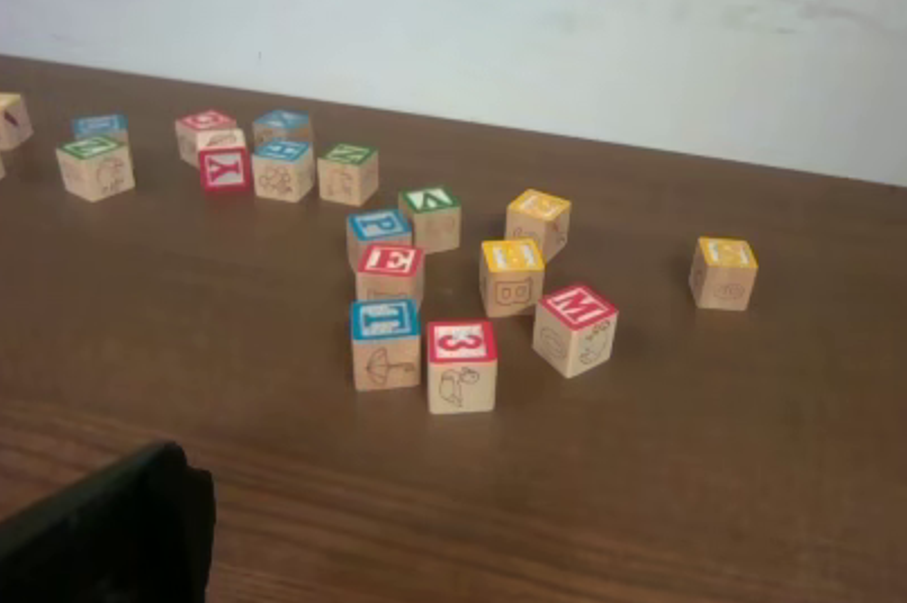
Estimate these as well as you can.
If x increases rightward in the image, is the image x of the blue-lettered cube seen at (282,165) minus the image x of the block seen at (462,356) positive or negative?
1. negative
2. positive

1. negative

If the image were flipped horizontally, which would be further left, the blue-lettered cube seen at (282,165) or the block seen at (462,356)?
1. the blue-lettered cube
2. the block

2. the block

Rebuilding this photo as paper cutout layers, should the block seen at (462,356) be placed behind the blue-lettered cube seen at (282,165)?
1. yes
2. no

2. no

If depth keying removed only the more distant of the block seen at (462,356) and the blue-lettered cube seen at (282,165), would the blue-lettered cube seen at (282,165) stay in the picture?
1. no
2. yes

1. no

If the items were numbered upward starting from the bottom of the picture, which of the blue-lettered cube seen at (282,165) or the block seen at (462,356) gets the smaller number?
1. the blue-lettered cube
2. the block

2. the block

